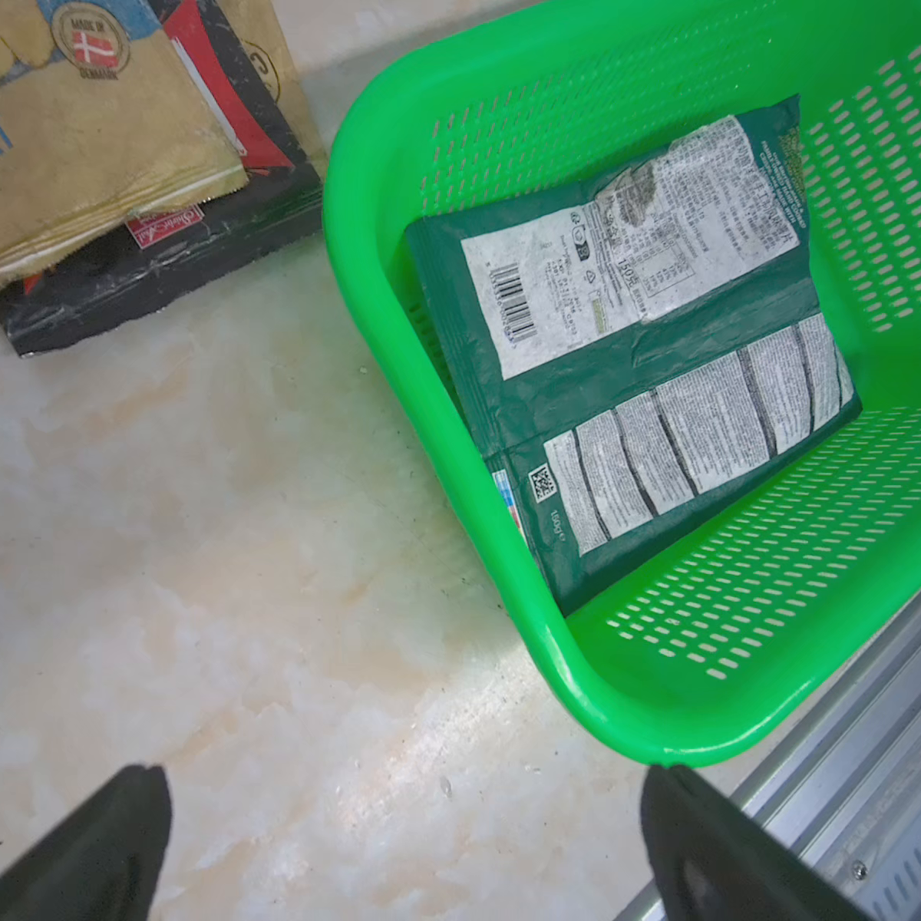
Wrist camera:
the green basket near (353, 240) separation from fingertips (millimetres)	147
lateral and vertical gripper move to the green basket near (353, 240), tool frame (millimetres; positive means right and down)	(-12, -79)
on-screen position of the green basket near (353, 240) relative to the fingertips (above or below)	above
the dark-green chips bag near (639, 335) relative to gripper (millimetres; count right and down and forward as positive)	(+125, -35, +198)
